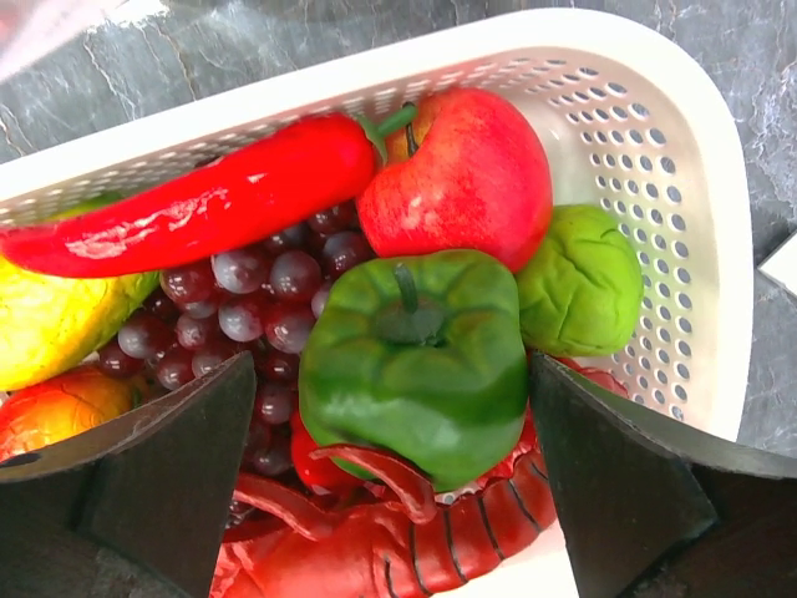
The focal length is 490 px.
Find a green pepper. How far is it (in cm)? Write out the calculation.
Location: (414, 366)
Edge pixels: (299, 379), (526, 365)
Apparent size = sqrt((526 - 299)^2 + (379 - 365)^2) = 227 px
True size ≈ 6.9 cm
Depth = focal length * true size / apparent size = 490 * 6.9 / 227 = 14.9 cm
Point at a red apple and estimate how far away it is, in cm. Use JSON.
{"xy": [471, 189], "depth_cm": 16.7}
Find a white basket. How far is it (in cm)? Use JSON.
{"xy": [635, 125], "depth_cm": 17.6}
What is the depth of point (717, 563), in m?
0.064
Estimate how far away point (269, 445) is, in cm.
23.0
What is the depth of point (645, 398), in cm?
24.2
